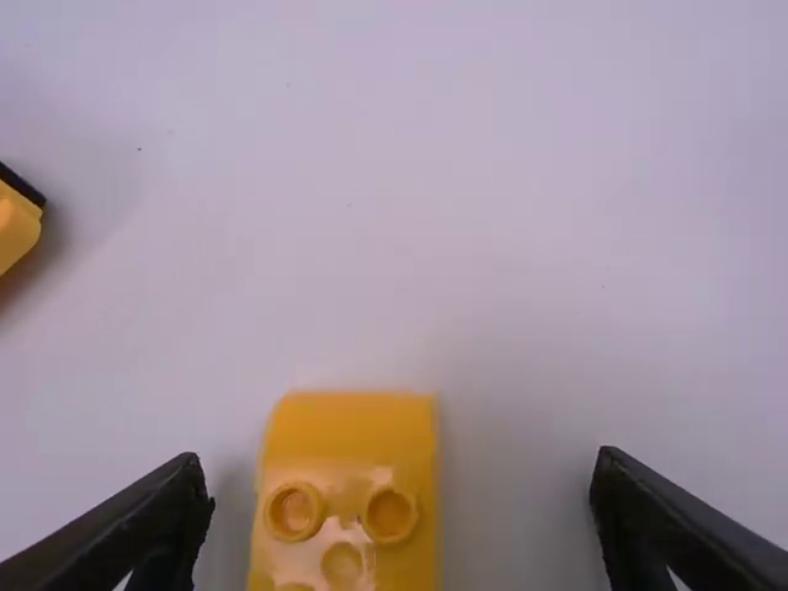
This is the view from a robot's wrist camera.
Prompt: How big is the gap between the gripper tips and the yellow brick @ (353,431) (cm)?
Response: 1.6 cm

